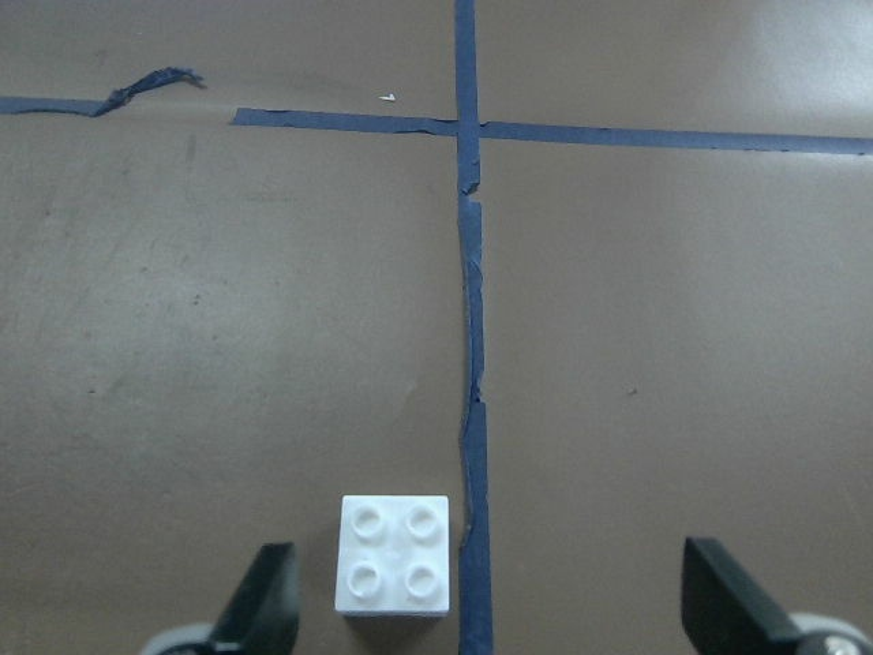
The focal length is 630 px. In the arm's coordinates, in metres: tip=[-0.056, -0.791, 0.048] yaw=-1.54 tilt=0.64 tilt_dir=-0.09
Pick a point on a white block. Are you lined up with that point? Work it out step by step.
White block: at (392, 566)
Going straight down, the gripper lands at: (466, 583)
Offset right in the picture ≈ -0.023 m
Offset up in the picture ≈ 0.001 m
Picture right, in the arm's axes = (cos(yaw), sin(yaw)) = (cos(-1.54), sin(-1.54)) = (0.031, -1.000)
Picture up, in the arm's axes = (-sin(yaw), cos(yaw)) = (1.000, 0.031)
Move = offset right × picture right + offset up × picture up = -0.023 × (0.031, -1.000) + 0.001 × (1.000, 0.031) = (0.000, 0.023) m
Goal = tip + move = (-0.056, -0.791) + (0.000, 0.023) = (-0.056, -0.768) m
Length of the move = √(0.000² + 0.023²) = 0.023 m
Lined up (within 0.02 m)? 0.023 ≥ 0.02, so no
